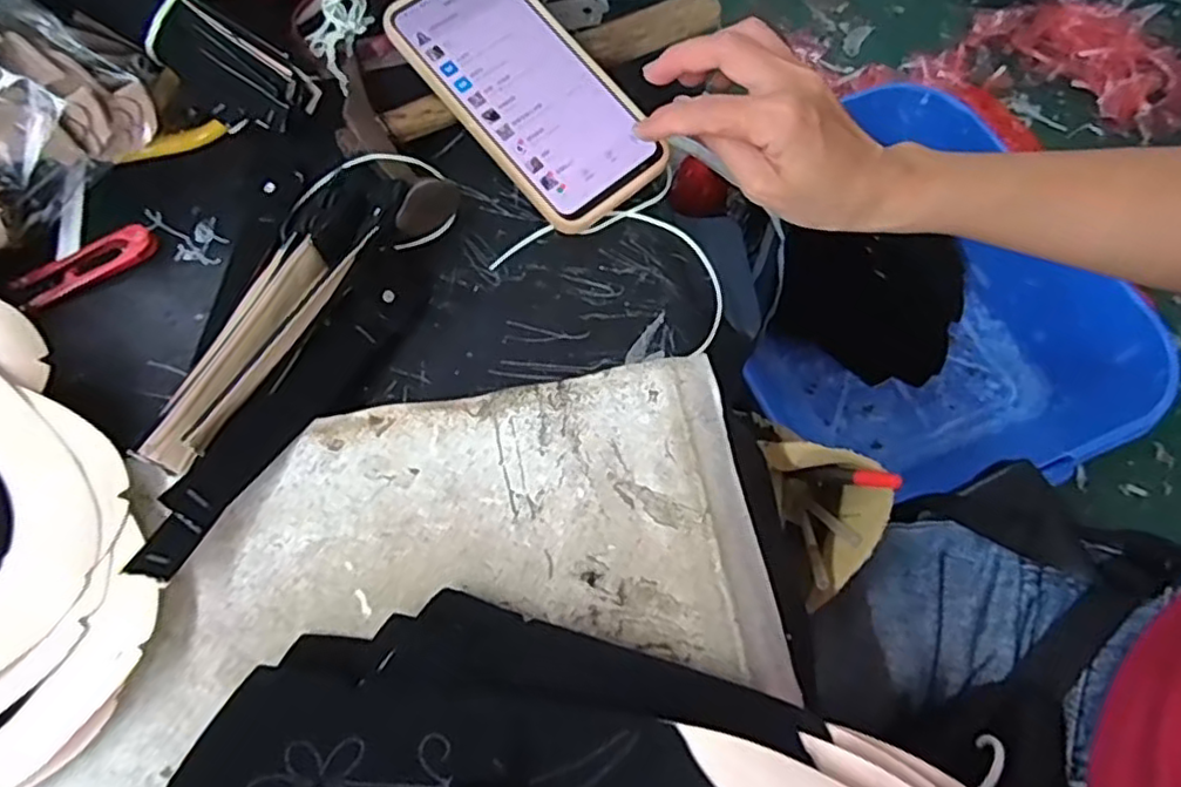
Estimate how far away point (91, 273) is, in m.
0.36
